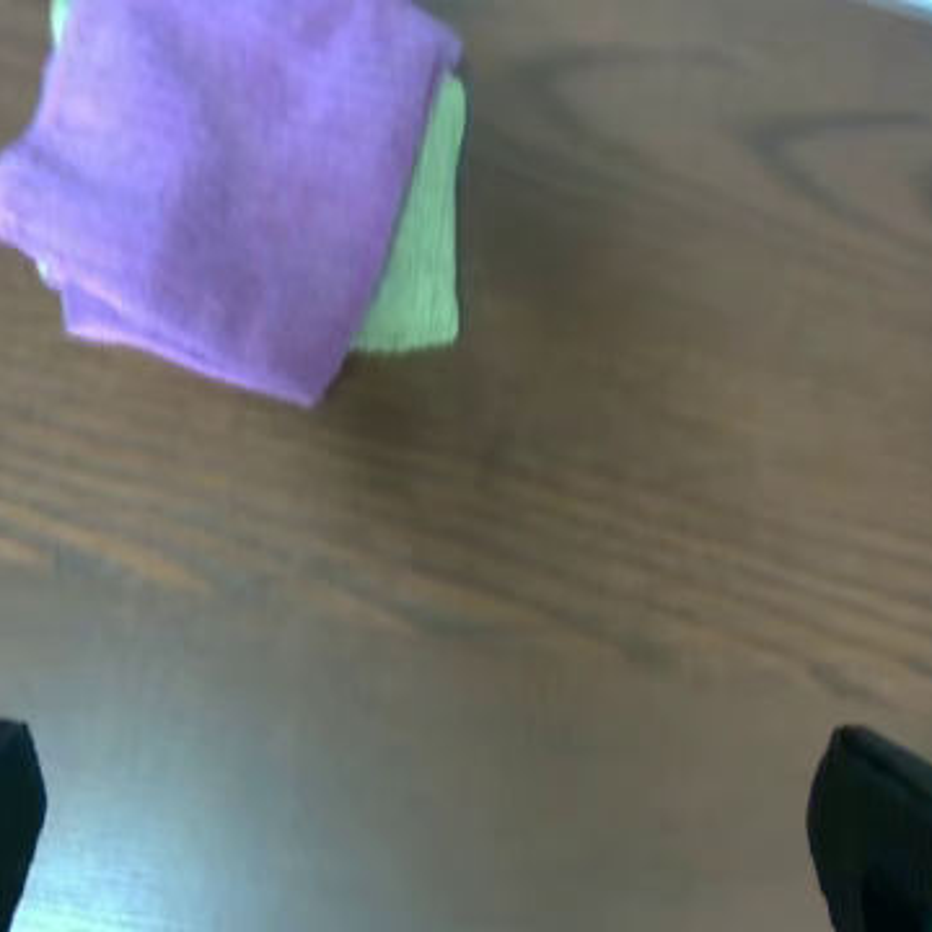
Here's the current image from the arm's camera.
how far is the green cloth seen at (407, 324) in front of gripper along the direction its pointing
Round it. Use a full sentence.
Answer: Counting only the direction the gripper points, the green cloth seen at (407, 324) is ahead of the jaw tips by 25cm.
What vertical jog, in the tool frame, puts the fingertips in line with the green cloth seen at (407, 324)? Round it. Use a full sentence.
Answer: The TCP, moving up or down in the gripper's frame to center on the green cloth seen at (407, 324), needs to go 2cm down.
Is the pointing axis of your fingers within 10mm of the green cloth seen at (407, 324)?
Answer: No.
